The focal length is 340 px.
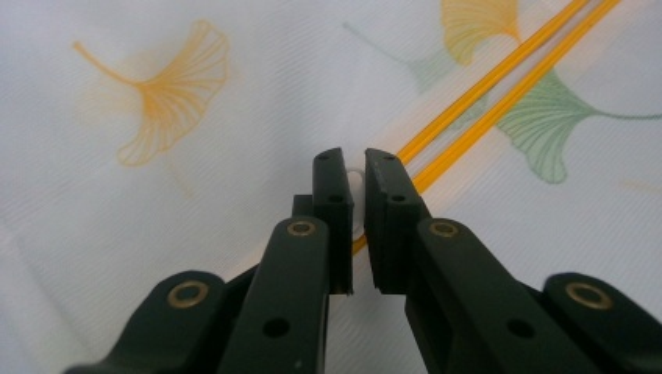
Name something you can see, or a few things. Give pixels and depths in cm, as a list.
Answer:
- orange zipper (498,77): 12.9 cm

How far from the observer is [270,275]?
0.176 ft

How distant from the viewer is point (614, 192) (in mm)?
120

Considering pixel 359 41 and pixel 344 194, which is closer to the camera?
pixel 344 194

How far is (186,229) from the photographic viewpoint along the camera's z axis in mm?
109

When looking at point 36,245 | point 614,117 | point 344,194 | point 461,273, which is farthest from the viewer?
point 614,117

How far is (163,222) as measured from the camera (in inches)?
4.30

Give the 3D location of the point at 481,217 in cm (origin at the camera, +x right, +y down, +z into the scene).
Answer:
(5.1, 1.0, 11.5)

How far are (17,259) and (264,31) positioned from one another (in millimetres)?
112

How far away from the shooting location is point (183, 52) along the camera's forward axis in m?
0.126

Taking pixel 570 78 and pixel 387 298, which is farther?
pixel 570 78

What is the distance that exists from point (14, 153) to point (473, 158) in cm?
15.8

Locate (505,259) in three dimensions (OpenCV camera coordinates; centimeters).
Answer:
(5.8, 2.4, 11.2)

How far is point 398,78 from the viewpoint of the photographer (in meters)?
0.127

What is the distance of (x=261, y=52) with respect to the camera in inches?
5.02

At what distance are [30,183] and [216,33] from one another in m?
0.082

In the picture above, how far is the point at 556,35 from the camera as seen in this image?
0.444 feet
